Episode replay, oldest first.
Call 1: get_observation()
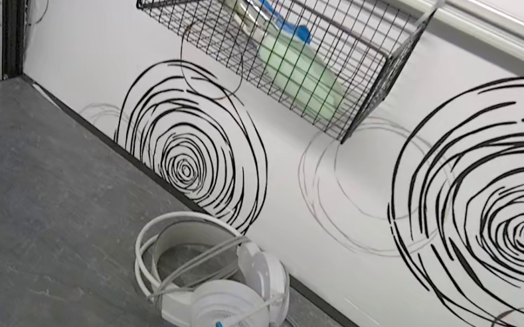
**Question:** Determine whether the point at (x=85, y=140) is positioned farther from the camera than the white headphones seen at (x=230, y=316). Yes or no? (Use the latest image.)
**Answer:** Yes

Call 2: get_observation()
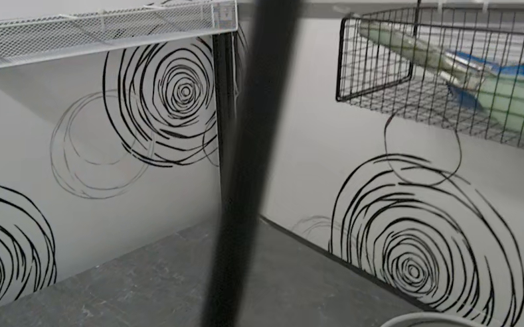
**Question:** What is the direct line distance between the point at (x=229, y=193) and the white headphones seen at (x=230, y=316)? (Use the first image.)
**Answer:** Approx. 0.276 meters

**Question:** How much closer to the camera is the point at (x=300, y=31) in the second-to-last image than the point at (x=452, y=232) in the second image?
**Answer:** 0.223 meters

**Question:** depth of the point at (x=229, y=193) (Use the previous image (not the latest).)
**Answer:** Approx. 0.748 meters

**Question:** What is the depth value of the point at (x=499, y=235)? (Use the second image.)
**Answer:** Approx. 0.627 meters

